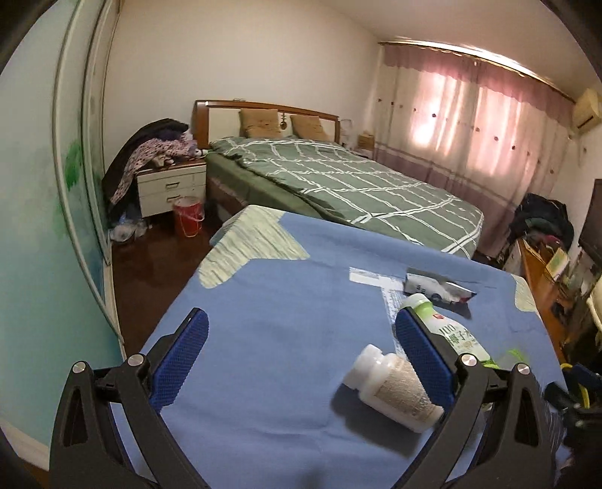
Question: How far is the spot at pixel column 271, row 78 from where the picture was taken?
Answer: about 202.5 cm

Question: Quick sanity check: the spot at pixel column 333, row 82 more than 600 cm out from the camera?
Answer: no

Question: How far does the white bottle located at column 391, row 387 lie from the point of view of this shot?
Answer: about 13.9 cm

Question: Under 20 cm from the camera, the spot at pixel column 308, row 264?
Answer: no

Question: Is the spot at pixel column 212, row 164 more in the foreground than the spot at pixel column 323, row 209?
Answer: no

Question: the spot at pixel column 286, row 277 or the spot at pixel column 342, row 388 nearer to camera
Answer: the spot at pixel column 342, row 388

Question: Estimate the real-world distance between the white bottle located at column 391, row 387 and the spot at pixel column 308, row 264.
Answer: about 20.4 cm

Question: How far are the spot at pixel column 212, row 164 and the spot at pixel column 271, row 78 from each other?
Answer: about 127.6 cm

